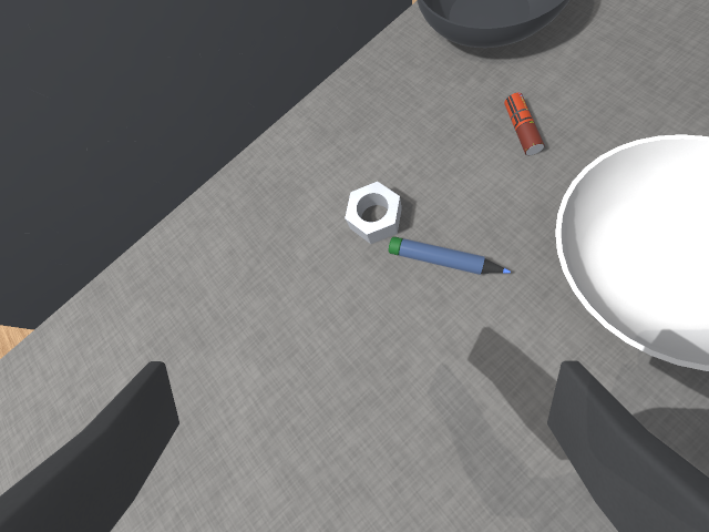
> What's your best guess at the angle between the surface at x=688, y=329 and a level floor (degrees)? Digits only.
40
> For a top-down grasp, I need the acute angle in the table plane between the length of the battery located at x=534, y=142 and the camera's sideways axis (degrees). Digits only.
79
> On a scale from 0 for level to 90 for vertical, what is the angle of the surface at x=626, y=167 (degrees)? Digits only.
59
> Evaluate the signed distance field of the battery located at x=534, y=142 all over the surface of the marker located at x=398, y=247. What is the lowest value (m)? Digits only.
0.091
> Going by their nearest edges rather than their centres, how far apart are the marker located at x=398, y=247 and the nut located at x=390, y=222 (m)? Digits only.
0.004
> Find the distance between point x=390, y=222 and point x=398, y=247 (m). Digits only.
0.020
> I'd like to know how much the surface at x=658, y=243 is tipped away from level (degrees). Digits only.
0
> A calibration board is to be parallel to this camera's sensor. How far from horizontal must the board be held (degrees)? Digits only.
21
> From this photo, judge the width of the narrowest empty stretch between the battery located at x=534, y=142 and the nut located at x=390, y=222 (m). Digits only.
0.102
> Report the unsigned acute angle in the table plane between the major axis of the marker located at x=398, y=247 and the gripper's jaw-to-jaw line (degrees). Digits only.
18
